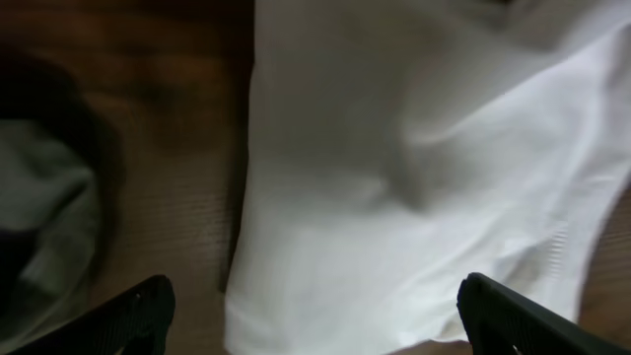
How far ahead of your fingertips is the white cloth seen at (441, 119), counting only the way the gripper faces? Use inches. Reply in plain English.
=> Counting only the direction the gripper points, the white cloth seen at (441, 119) is ahead of the jaw tips by 3.5 in.
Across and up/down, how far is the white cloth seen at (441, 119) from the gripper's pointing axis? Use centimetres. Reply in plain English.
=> The alignment correction needed for the white cloth seen at (441, 119) in the tool frame is 6.4 cm right and 2.7 cm up.
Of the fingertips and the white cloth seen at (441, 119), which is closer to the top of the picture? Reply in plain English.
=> The white cloth seen at (441, 119) is closer to the top edge than the fingertips.
